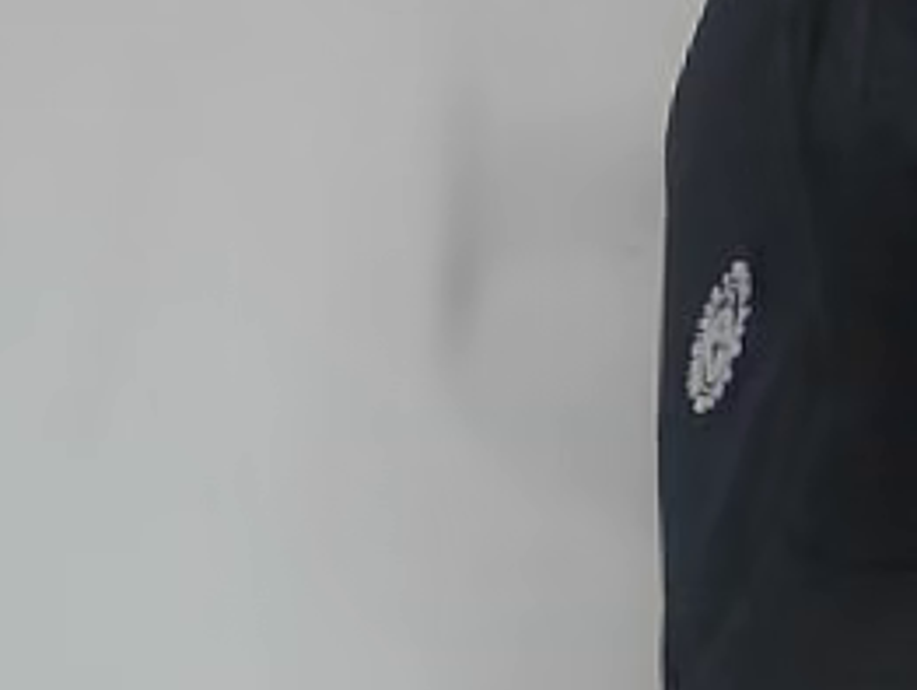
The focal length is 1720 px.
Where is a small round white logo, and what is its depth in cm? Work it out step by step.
Pixel: (719, 341)
Edges: (705, 409), (732, 261)
Apparent span = √((732 - 705)² + (409 - 261)²) = 150 px
Actual span ≈ 3.6 cm
Distance = focal length × actual span / apparent span = 1720 × 3.6 / 150 = 41.3 cm
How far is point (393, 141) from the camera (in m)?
0.556
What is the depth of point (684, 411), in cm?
43.7
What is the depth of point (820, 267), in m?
0.313
